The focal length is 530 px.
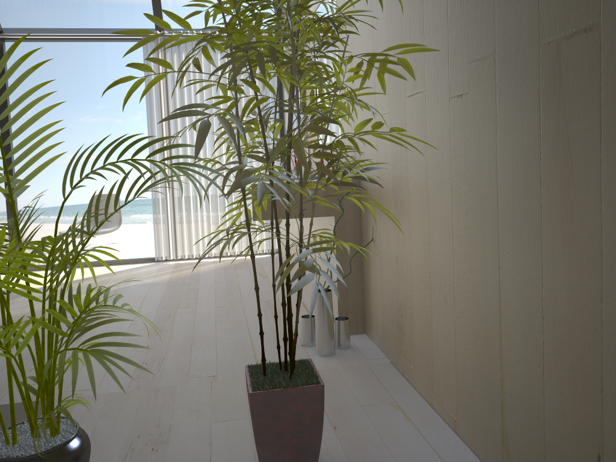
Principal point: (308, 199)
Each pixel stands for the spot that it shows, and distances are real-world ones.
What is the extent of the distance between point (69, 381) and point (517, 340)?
1796mm

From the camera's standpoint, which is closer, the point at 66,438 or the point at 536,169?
the point at 536,169

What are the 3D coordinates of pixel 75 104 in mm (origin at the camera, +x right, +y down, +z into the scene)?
(-6203, -2510, 14206)

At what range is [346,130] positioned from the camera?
9.26 ft

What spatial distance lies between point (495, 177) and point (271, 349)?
151 centimetres

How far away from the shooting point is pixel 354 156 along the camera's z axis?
268 cm

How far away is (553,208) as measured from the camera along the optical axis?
3.71ft

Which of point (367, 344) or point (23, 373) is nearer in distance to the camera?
point (23, 373)

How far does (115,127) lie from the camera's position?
14.6 m

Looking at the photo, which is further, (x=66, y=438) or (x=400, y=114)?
(x=400, y=114)

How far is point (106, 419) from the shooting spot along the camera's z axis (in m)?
1.85

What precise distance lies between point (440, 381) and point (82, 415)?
1257 millimetres

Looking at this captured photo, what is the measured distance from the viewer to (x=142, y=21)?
14575 millimetres

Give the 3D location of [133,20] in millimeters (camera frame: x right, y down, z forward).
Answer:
(-4767, -4880, 14525)

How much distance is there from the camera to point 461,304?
159 cm

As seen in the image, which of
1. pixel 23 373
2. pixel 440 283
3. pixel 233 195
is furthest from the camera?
pixel 233 195

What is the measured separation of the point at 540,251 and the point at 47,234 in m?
14.9

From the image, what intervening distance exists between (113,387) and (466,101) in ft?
5.63

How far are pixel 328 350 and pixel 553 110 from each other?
157 cm

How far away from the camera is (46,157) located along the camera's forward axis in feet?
45.8

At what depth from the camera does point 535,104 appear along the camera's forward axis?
3.86ft

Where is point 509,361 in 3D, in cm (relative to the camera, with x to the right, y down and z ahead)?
(51, 41, 134)

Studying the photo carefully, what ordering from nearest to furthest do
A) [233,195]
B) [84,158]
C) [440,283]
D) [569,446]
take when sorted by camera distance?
[569,446] < [440,283] < [233,195] < [84,158]
